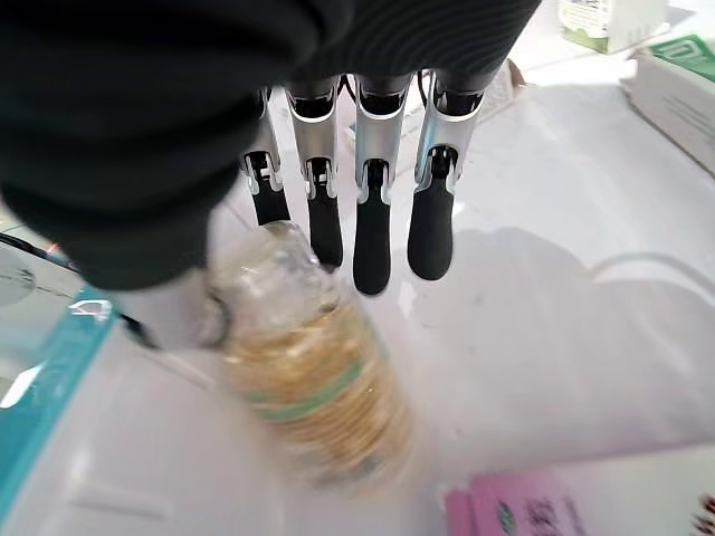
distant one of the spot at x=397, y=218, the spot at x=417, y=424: the spot at x=397, y=218
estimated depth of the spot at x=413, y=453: 0.135 m
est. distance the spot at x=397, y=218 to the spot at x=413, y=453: 0.140 m
